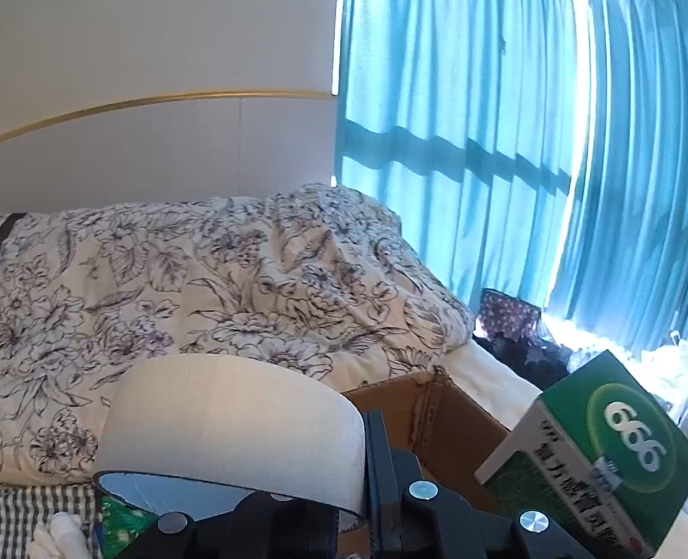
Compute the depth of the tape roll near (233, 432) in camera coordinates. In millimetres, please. About 72 mm
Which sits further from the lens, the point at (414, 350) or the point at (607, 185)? The point at (607, 185)
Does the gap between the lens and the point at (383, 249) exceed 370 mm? Yes
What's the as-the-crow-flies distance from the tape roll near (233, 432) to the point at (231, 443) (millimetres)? About 3 mm
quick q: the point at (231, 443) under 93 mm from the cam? Yes
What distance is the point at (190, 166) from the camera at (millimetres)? About 1061 mm
